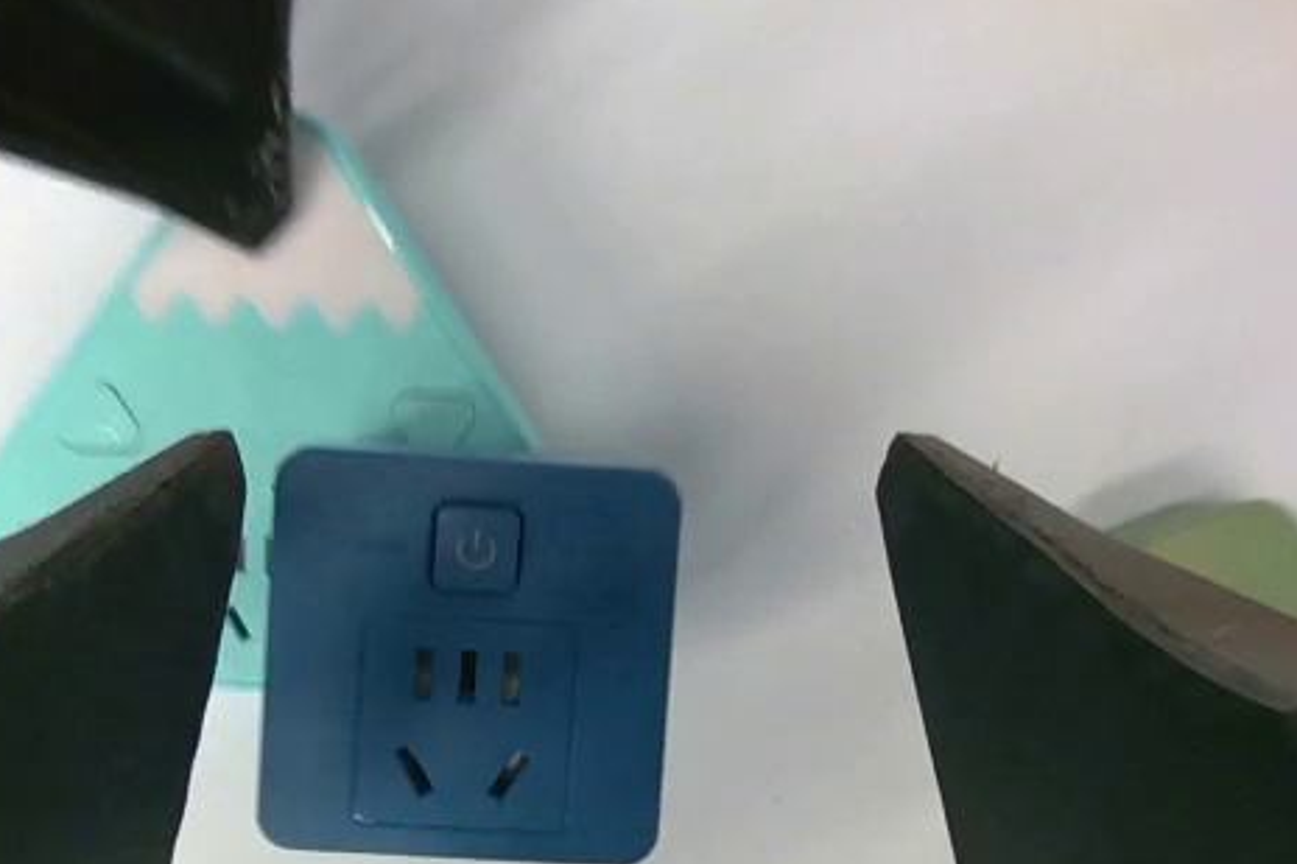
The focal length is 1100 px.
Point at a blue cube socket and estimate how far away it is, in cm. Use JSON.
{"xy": [471, 610], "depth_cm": 17.5}
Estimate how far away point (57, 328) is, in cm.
27.9
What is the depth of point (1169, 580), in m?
0.099
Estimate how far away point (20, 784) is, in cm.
9.2
